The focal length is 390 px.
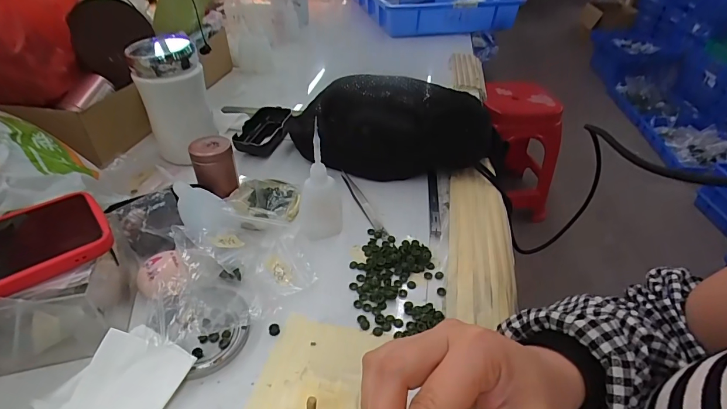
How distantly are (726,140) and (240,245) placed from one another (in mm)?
2551

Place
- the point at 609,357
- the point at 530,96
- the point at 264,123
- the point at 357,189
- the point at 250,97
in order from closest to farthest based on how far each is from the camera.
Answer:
the point at 609,357 → the point at 357,189 → the point at 264,123 → the point at 250,97 → the point at 530,96

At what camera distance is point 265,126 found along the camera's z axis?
59.7 centimetres

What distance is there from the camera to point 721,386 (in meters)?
0.19

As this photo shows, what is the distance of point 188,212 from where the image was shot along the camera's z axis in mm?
388

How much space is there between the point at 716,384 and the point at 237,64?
813 millimetres

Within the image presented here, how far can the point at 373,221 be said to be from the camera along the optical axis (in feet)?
1.39

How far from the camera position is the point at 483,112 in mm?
488

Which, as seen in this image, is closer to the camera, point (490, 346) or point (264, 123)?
point (490, 346)

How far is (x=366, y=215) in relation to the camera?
1.397ft

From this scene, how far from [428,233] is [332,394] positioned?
0.21 meters

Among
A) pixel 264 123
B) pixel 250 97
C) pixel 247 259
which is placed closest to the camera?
pixel 247 259

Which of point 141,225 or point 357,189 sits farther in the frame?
point 357,189

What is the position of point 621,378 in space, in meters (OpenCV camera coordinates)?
(0.150, 0.101, 0.225)

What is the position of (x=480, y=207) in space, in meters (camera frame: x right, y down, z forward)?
(0.135, 0.003, 0.447)

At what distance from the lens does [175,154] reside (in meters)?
0.50

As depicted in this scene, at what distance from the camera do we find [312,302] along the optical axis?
337mm

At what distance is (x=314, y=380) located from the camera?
0.26m

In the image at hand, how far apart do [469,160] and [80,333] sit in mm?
459

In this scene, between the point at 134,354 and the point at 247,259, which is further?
the point at 247,259

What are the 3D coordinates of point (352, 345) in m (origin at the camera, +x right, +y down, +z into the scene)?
(-0.009, 0.114, 0.313)

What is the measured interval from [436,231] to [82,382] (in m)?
0.32

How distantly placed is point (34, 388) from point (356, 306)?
0.807 ft
